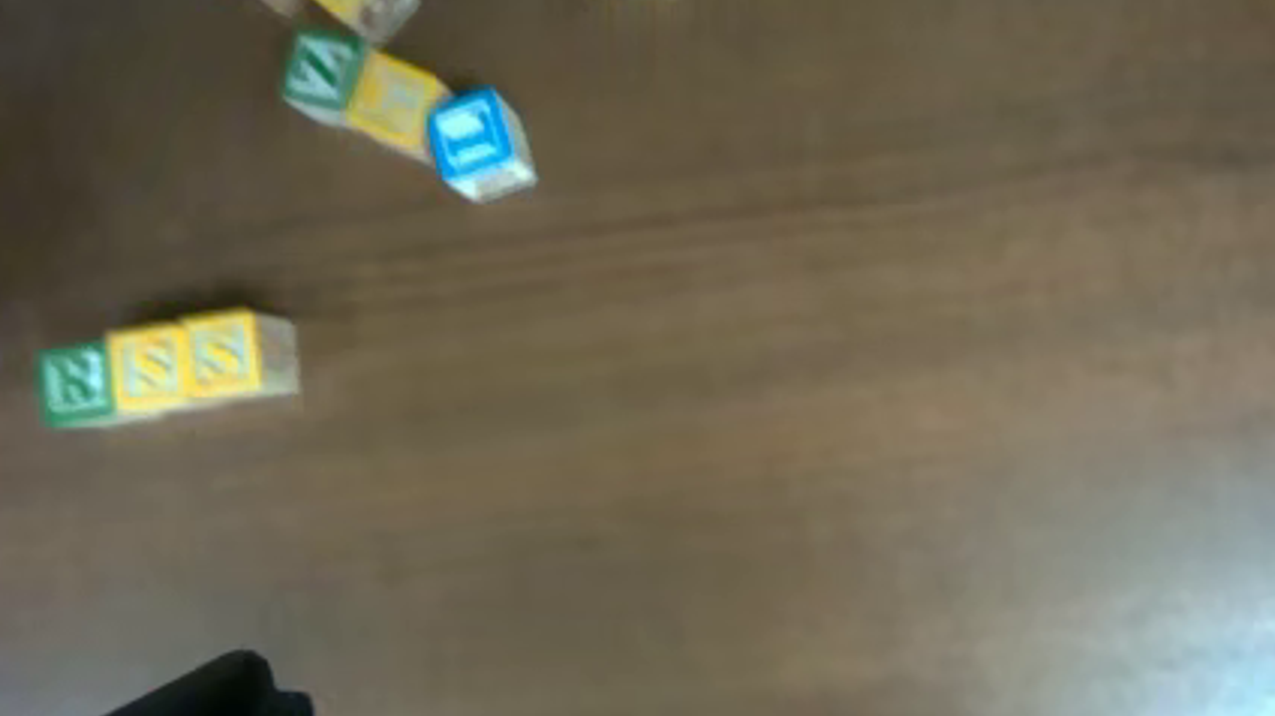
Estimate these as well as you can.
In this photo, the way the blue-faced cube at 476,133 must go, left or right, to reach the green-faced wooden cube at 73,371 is left.
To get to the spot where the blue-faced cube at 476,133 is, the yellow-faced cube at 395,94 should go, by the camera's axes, 34 mm to the right, 17 mm down and 4 mm back.
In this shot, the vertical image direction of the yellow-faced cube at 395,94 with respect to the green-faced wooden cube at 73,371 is up.
